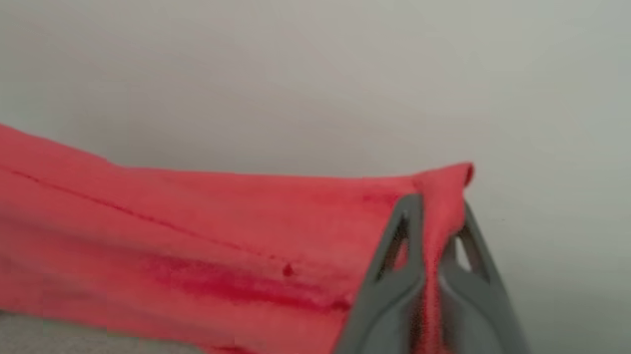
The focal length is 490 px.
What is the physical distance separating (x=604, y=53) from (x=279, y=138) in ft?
0.666

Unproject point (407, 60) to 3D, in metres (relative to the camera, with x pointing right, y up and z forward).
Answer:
(0.049, 0.064, 0.261)

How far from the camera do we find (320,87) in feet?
0.964

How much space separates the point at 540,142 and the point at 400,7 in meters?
0.109

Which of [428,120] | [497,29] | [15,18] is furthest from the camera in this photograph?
[15,18]

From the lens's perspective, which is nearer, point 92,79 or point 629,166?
point 629,166

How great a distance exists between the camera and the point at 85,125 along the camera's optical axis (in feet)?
1.296

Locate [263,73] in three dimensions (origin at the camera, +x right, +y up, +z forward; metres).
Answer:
(-0.030, 0.062, 0.302)

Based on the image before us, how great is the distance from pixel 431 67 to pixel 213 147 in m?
0.170

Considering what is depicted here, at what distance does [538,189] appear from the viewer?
0.930 ft

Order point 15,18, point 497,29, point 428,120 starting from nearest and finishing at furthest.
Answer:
point 497,29 → point 428,120 → point 15,18

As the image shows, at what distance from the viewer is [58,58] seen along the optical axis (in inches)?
14.05

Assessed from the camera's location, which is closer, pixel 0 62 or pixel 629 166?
pixel 629 166

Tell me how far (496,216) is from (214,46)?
204mm

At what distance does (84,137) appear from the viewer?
1.325 feet

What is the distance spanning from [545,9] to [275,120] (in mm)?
176

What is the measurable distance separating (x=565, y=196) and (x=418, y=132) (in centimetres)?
10.0

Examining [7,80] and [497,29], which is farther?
[7,80]

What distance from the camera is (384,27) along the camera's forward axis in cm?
25.3

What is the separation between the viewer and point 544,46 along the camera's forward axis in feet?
0.743

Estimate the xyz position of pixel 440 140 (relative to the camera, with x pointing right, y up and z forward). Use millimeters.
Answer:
(74, 23, 286)

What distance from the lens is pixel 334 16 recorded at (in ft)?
0.855

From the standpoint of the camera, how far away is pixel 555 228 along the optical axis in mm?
299
